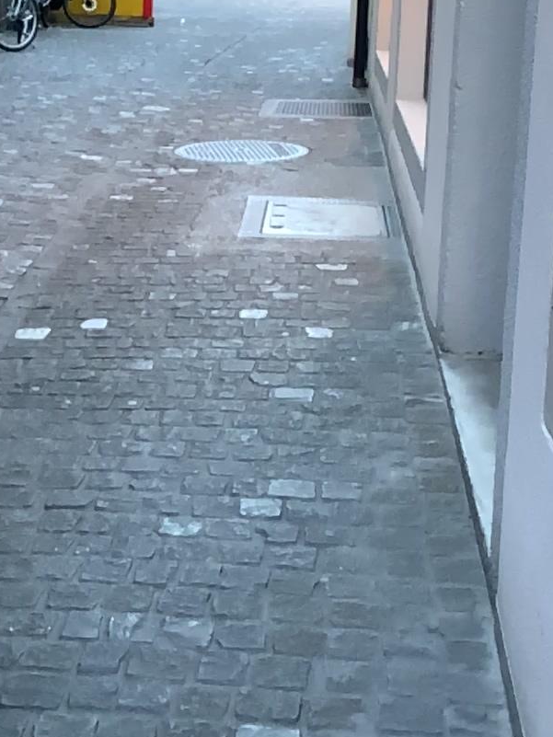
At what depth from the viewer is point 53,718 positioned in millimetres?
2394

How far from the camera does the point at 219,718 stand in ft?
7.90

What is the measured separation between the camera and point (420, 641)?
104 inches

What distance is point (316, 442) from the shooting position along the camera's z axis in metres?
3.55

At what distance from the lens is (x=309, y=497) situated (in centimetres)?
324

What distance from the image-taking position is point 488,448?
3.22 metres

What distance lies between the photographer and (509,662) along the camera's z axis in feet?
8.09

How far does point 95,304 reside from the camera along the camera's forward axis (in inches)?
182

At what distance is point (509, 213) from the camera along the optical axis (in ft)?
10.8
